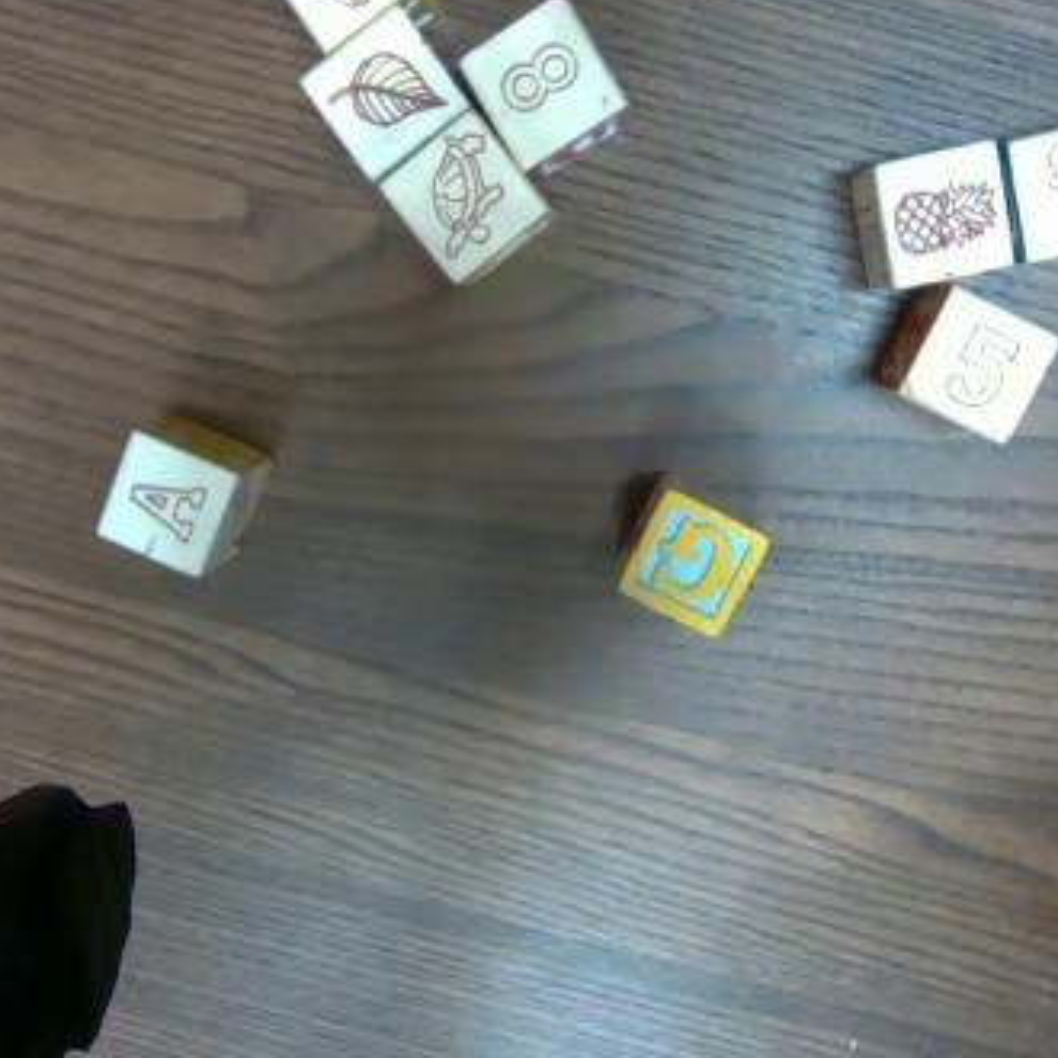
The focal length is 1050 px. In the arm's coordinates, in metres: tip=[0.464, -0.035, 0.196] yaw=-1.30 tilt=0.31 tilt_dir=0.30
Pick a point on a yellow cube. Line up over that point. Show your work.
Yellow cube: at (700, 549)
Where the gripper would land: (609, 498)
Error right in the picture ≈ 0.024 m
Error up in the picture ≈ -0.009 m
Picture right, in the arm's axes = (cos(yaw), sin(yaw)) = (cos(-1.30), sin(-1.30)) = (0.267, -0.964)
Picture up, in the arm's axes = (-sin(yaw), cos(yaw)) = (0.964, 0.267)
Move = error right × picture right + error up × picture up = 0.024 × (0.267, -0.964) + (-0.009) × (0.964, 0.267) = (-0.002, -0.026) m
Target = tip + move = (0.464, -0.035) + (-0.002, -0.026) = (0.462, -0.061) m
Length of the move = √((-0.002)² + (-0.026)²) = 0.026 m
Lined up before the move (within 0.02 m)? 0.026 ≥ 0.02, so no
